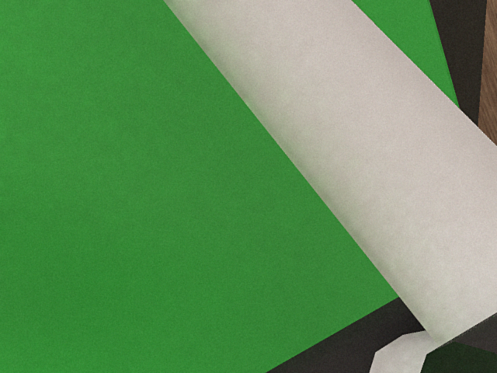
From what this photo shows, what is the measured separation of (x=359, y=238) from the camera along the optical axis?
23.02 inches

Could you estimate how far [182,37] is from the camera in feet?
3.54

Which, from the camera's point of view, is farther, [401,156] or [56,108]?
[56,108]

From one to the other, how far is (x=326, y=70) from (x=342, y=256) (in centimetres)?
30.3

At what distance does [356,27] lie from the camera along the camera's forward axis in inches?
25.03

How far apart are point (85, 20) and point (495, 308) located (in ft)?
2.07

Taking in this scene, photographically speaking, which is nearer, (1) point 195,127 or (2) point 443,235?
(2) point 443,235

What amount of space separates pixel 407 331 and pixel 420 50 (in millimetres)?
484

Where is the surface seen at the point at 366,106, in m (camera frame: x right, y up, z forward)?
(0.042, 0.028, 0.593)

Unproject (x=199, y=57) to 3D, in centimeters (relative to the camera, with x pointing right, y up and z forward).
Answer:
(-3.1, 8.1, 106.0)

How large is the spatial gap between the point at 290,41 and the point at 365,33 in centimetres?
2.8

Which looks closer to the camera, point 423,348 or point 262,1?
point 423,348

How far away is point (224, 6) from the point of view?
0.68 m

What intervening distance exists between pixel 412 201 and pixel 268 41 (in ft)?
0.39

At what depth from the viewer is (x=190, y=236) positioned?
925mm

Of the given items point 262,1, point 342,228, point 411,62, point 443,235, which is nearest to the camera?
point 443,235

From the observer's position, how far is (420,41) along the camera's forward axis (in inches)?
42.02

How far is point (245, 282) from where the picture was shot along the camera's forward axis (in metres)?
0.89

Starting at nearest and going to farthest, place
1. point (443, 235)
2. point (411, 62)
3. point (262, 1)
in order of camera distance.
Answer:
point (443, 235) → point (411, 62) → point (262, 1)

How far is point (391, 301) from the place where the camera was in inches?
24.41

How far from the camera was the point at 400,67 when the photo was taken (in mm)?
612

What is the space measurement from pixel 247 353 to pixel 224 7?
23.4 cm

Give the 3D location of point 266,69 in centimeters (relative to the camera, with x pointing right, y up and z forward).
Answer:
(0.7, 4.4, 64.1)
